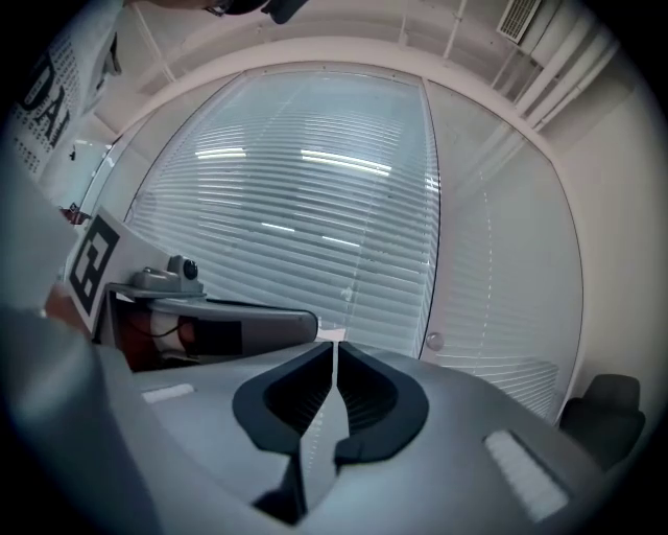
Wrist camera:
1. I'd like the distance from the camera to the surface at (456,194).
Options: 47.8 cm | 34.0 cm | 24.2 cm
34.0 cm
2. Distance of the surface at (302,249) from camera < 25 cm?
Options: Yes | No
No
3. What distance is the surface at (416,198) from the camera at?
Options: 3.3 cm | 34.4 cm | 15.7 cm | 7.1 cm
34.4 cm
4. The surface at (387,123) farther than the surface at (362,210) by?
Options: 6.0 cm | 3.2 cm
6.0 cm
5. Depth reading at the surface at (377,343)?
Options: 16.7 cm | 28.4 cm
28.4 cm
6. In this picture, how far from the camera is the surface at (429,180)?
Options: 35.3 cm | 24.6 cm
35.3 cm
